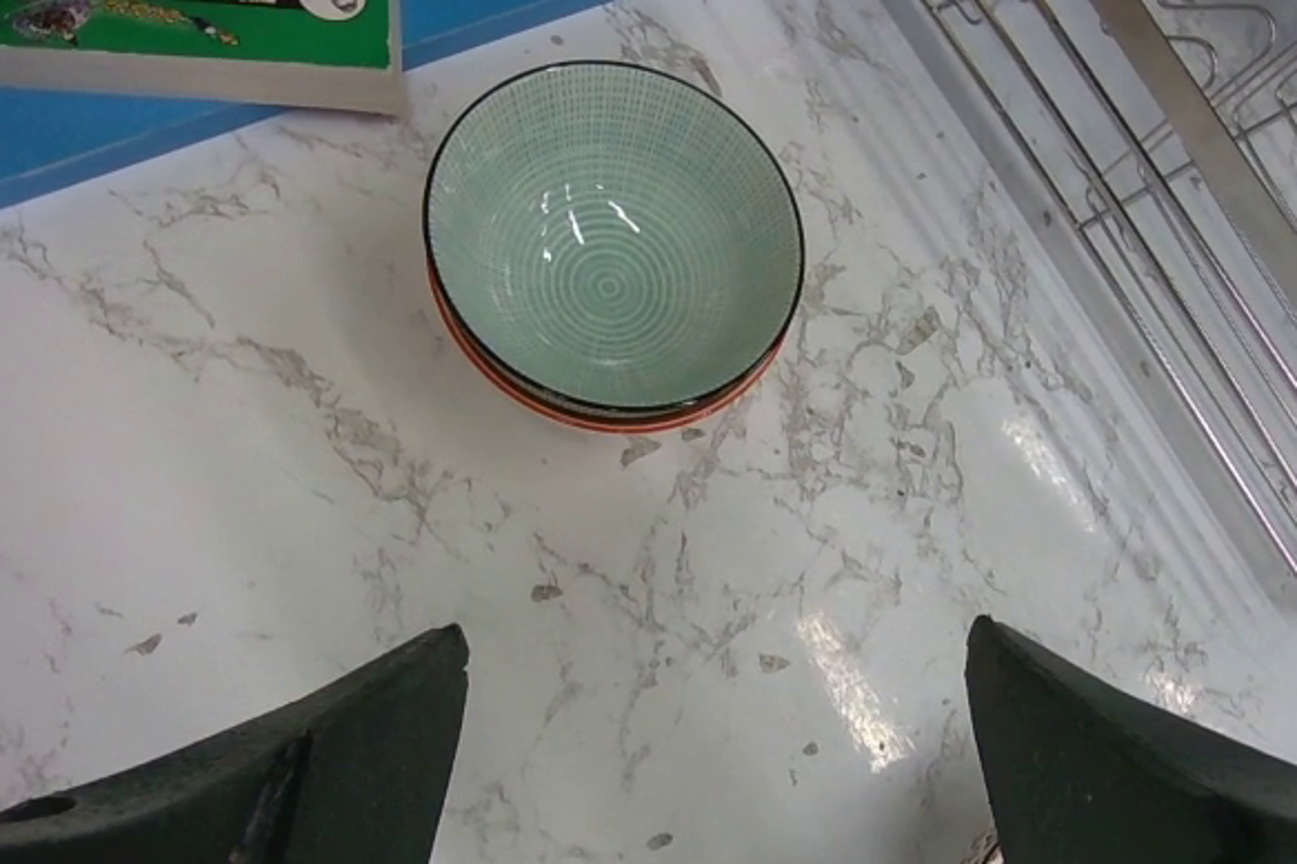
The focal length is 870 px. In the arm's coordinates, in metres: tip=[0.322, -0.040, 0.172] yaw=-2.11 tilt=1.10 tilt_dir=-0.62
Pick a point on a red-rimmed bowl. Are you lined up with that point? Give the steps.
Red-rimmed bowl: at (596, 414)
Spot straight below the gripper: (642, 686)
Error right in the picture ≈ -0.020 m
Error up in the picture ≈ 0.073 m
Picture right, in the arm's axes = (cos(yaw), sin(yaw)) = (cos(-2.11), sin(-2.11)) = (-0.513, -0.858)
Picture up, in the arm's axes = (-sin(yaw), cos(yaw)) = (0.858, -0.513)
Move = error right × picture right + error up × picture up = -0.020 × (-0.513, -0.858) + 0.073 × (0.858, -0.513) = (0.073, -0.020) m
Goal = tip + move = (0.322, -0.040) + (0.073, -0.020) = (0.395, -0.060) m
Distance to move = √(0.073² + (-0.020)²) = 0.076 m
Lined up (within 0.02 m)? 0.076 ≥ 0.02, so no
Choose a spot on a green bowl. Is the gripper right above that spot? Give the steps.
Green bowl: at (611, 232)
Spot straight below the gripper: (642, 686)
Error right in the picture ≈ -0.016 m
Error up in the picture ≈ 0.152 m
Picture right, in the arm's axes = (cos(yaw), sin(yaw)) = (cos(-2.11), sin(-2.11)) = (-0.513, -0.858)
Picture up, in the arm's axes = (-sin(yaw), cos(yaw)) = (0.858, -0.513)
Move = error right × picture right + error up × picture up = -0.016 × (-0.513, -0.858) + 0.152 × (0.858, -0.513) = (0.139, -0.064) m
Goal = tip + move = (0.322, -0.040) + (0.139, -0.064) = (0.461, -0.104) m
Distance to move = √(0.139² + (-0.064)²) = 0.153 m
Lined up (within 0.02 m)? 0.153 ≥ 0.02, so no
